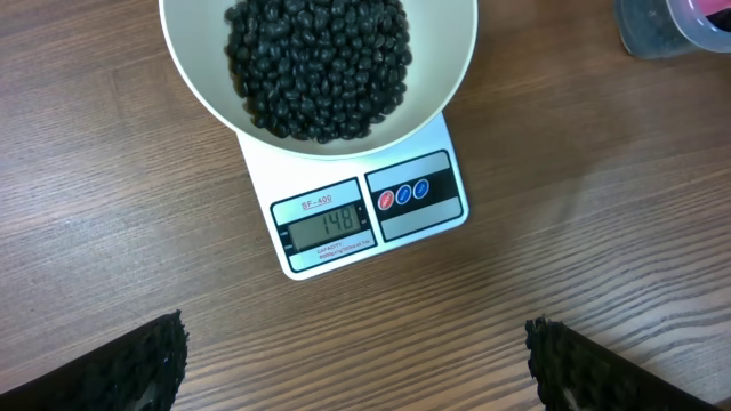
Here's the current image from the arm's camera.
Given the scale at (257, 171) and the bowl at (458, 69), the closer one to the gripper is the bowl.
